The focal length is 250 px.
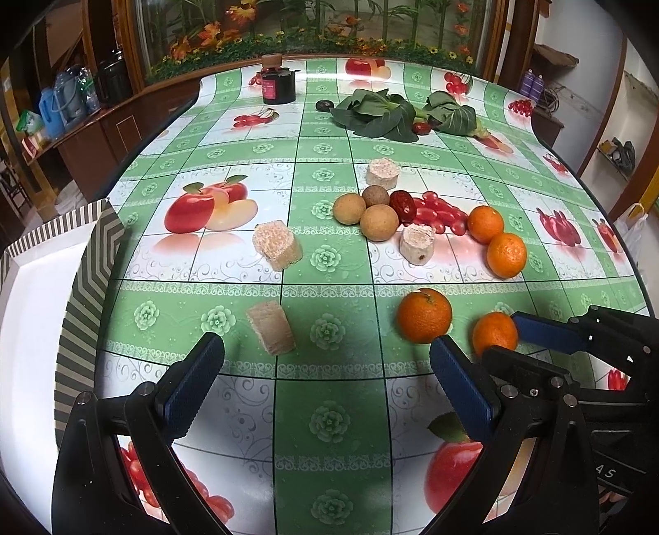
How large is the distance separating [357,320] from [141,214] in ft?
0.736

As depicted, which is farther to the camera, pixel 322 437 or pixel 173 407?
pixel 322 437

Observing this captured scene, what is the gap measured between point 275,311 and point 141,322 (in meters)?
0.104

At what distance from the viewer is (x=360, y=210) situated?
6.90 inches

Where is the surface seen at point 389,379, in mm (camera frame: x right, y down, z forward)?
(33, 59, 125)

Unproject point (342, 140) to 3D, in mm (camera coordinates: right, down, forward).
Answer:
(18, -150, 268)

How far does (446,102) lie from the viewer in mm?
303

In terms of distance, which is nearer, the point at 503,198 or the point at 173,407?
the point at 173,407

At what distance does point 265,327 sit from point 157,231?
0.148 m

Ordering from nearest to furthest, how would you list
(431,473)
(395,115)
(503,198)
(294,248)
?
1. (431,473)
2. (294,248)
3. (503,198)
4. (395,115)

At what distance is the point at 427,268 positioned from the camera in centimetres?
16.8

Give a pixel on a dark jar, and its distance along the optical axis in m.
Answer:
(279,84), 0.322 m

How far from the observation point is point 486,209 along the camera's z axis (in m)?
0.171

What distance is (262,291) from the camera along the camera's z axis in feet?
0.509

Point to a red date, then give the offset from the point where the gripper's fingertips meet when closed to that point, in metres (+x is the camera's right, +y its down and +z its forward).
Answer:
[402, 204], offset (0.057, -0.084, 0.052)

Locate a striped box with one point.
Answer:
[89, 255]

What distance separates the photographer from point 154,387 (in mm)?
65

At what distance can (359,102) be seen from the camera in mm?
269

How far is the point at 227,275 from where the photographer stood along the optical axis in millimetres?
161

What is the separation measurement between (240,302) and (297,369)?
0.056 metres
